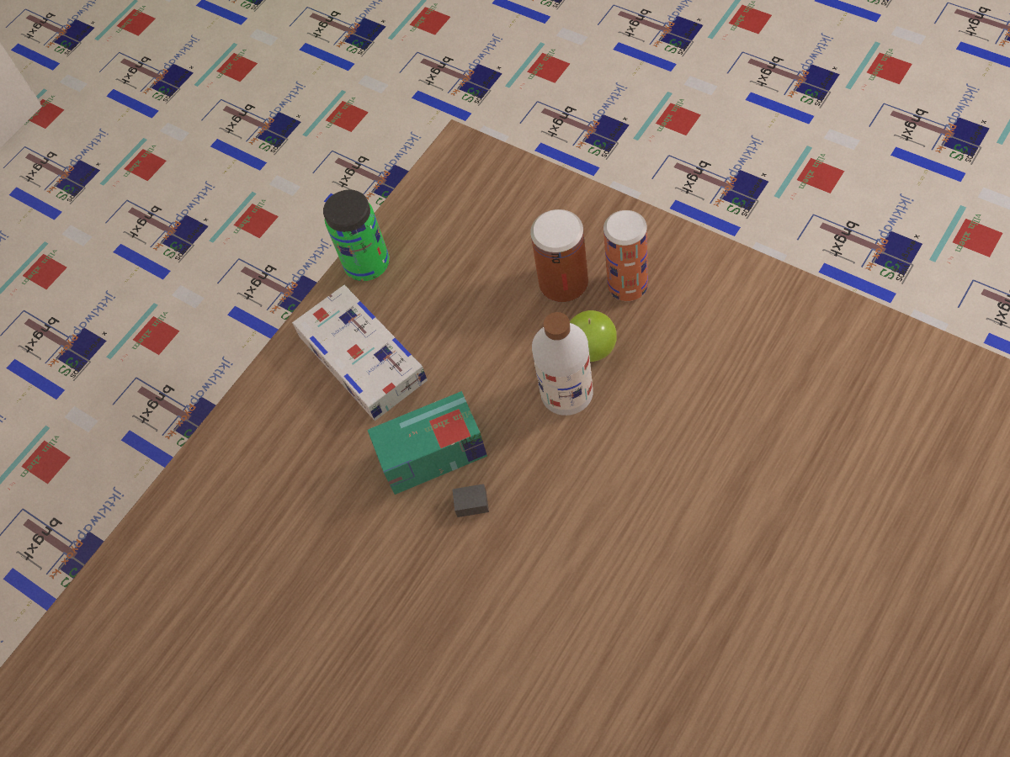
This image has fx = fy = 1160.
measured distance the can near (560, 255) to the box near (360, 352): 0.28 m
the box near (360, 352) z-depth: 1.49 m
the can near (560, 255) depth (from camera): 1.44 m
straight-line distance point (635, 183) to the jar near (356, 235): 1.04 m
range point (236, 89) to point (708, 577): 1.82 m
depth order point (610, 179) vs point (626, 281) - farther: point (610, 179)
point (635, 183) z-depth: 2.41 m
